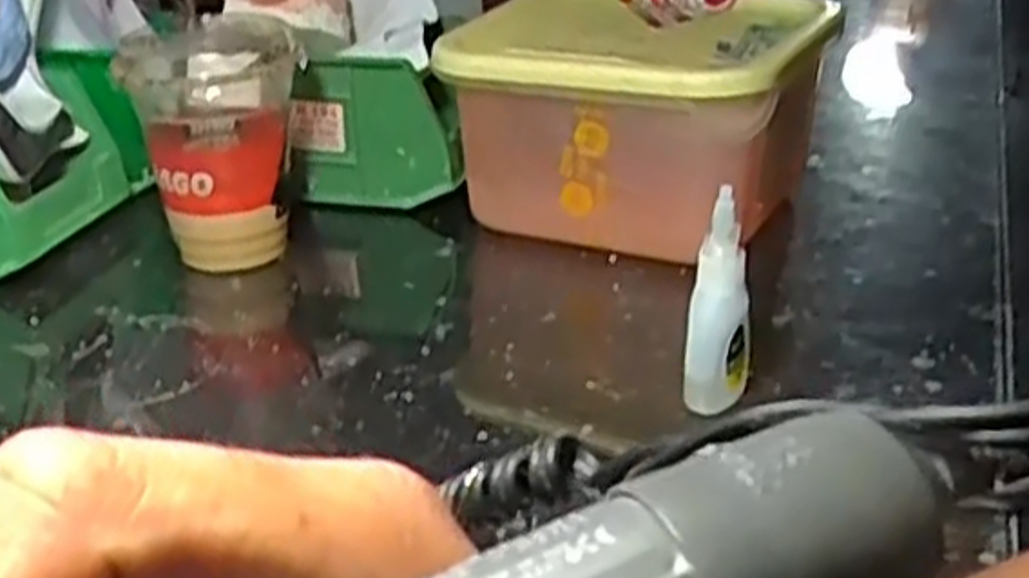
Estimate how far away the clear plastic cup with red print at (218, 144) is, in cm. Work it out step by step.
Edges: (209, 17), (208, 273)
Actual size ≈ 13.2 cm
Size in pixels = √((209 − 208)² + (273 − 17)²) = 256 px
Focal length ≈ 1200 px
Distance = focal length × actual size / size in pixels = 1200 × 13.2 / 256 = 61.9 cm
